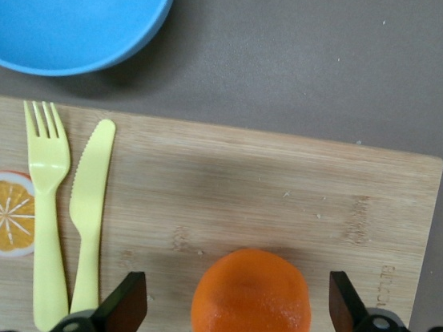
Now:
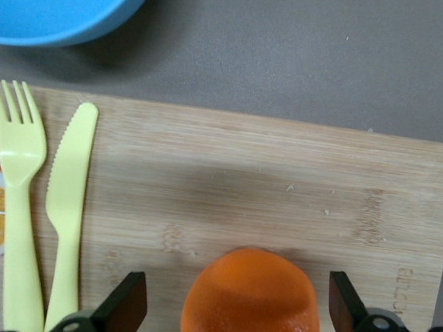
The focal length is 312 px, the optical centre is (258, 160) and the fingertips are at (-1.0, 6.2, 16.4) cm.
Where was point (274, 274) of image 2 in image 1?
[271, 271]
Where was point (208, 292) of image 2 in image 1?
[215, 286]
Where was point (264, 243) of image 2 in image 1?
[263, 243]
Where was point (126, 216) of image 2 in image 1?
[140, 219]
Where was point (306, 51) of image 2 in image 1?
[301, 71]
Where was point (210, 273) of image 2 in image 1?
[216, 270]
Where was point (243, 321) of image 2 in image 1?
[245, 312]
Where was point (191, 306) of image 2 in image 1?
[200, 299]
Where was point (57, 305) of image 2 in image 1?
[79, 297]
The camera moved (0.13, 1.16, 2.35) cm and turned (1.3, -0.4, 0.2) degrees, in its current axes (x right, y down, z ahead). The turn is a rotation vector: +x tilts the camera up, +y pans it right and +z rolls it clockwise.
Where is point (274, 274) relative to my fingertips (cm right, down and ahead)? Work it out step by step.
Match in image 1: (271, 271)
Lens distortion: small
With the camera's turn undone = (271, 271) rotated by (-1.3, 0.4, -0.2) degrees = (274, 279)
Shift in y = 279 - 274 = 5 px, too small to triangulate
Depth ≈ 16.4 cm
Right of the camera = (x - centre x) · depth / focal length = (274 - 258) · 16.4 / 312 = 0.8 cm
Down from the camera = (y - centre y) · depth / focal length = (274 - 160) · 16.4 / 312 = 6.0 cm
Offset = (right, down, depth) - fingertips = (0.8, 6.0, 16.4) - (-1.0, 6.2, 16.4) = (1.8, -0.2, 0.0) cm
Between the fingers? yes
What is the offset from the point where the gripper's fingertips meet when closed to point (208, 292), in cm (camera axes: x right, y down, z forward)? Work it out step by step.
Match in image 1: (215, 286)
Lens distortion: small
With the camera's turn undone = (215, 286) rotated by (-1.3, 0.4, -0.2) degrees = (217, 294)
Shift in x = 217 - 208 = 9 px, too small to triangulate
Depth ≈ 15.7 cm
Right of the camera = (x - centre x) · depth / focal length = (208 - 258) · 15.7 / 312 = -2.5 cm
Down from the camera = (y - centre y) · depth / focal length = (292 - 160) · 15.7 / 312 = 6.6 cm
Offset = (right, down, depth) - fingertips = (-2.5, 6.6, 15.7) - (-1.0, 6.2, 16.4) = (-1.5, 0.4, -0.7) cm
Between the fingers? yes
